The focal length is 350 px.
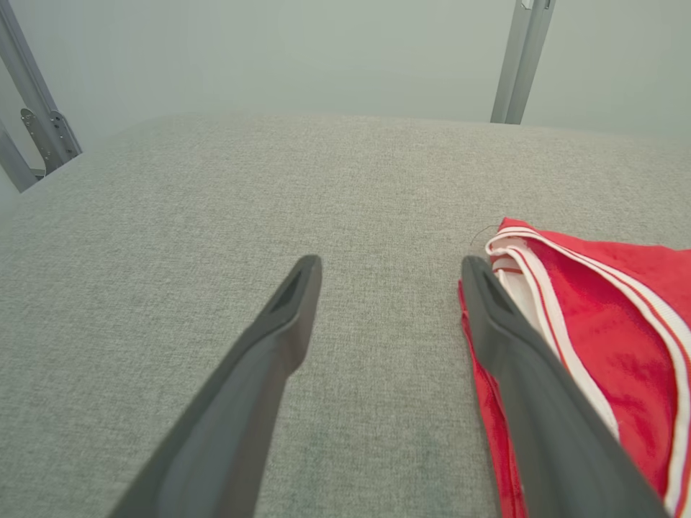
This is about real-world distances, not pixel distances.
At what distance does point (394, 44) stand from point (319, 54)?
137 mm

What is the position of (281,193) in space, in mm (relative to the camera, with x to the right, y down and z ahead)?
(-47, -49, 267)

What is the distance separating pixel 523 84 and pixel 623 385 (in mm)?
681

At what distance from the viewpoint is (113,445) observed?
15.2cm

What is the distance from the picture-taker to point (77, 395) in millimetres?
165

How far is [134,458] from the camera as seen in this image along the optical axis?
5.82 inches

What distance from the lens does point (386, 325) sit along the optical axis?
0.181 meters

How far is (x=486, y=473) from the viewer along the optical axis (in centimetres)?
13.5

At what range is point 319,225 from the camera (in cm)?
23.8

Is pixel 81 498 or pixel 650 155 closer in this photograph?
pixel 81 498

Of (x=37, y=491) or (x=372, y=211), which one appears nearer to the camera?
(x=37, y=491)

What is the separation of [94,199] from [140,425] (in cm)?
19.4

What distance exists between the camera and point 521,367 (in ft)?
0.238

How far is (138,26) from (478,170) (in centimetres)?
66.7

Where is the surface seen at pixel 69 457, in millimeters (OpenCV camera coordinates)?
(-111, 80, 149)

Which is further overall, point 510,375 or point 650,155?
point 650,155

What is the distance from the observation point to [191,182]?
0.936 feet

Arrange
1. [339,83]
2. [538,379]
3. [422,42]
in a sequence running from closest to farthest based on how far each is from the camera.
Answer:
[538,379] < [422,42] < [339,83]

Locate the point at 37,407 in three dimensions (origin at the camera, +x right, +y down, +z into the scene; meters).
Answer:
(-0.135, 0.065, 0.163)

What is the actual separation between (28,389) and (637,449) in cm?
25.4

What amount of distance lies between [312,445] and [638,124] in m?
0.883

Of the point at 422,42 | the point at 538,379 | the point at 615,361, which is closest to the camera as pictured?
the point at 538,379

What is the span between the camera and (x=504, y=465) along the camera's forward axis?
5.12 inches
